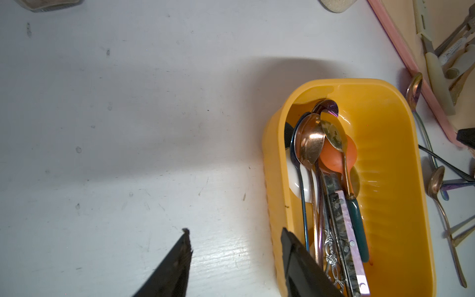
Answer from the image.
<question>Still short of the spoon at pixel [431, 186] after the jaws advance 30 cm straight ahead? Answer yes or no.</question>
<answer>no</answer>
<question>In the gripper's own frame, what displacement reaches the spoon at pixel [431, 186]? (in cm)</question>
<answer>right 31.5, down 8.7, forward 14.8</answer>
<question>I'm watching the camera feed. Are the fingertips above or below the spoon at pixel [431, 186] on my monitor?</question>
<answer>below</answer>
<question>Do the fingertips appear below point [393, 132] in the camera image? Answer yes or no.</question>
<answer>yes</answer>
